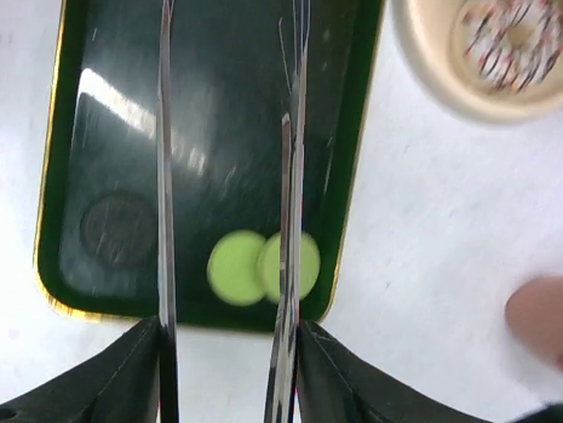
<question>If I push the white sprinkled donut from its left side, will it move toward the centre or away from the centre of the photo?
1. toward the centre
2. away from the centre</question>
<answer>2. away from the centre</answer>
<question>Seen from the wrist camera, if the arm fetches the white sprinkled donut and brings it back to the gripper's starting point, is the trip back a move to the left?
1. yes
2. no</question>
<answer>1. yes</answer>
